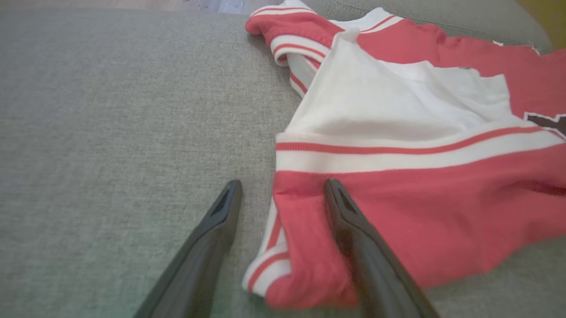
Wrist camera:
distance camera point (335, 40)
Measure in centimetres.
Approx. 12.5 cm.
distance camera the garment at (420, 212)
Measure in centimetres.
Approx. 9.3 cm.
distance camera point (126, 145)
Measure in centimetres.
Approx. 10.4 cm.
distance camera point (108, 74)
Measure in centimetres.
Approx. 13.1 cm.
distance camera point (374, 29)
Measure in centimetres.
Approx. 19.8 cm.
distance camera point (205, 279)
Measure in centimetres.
Approx. 6.4 cm.
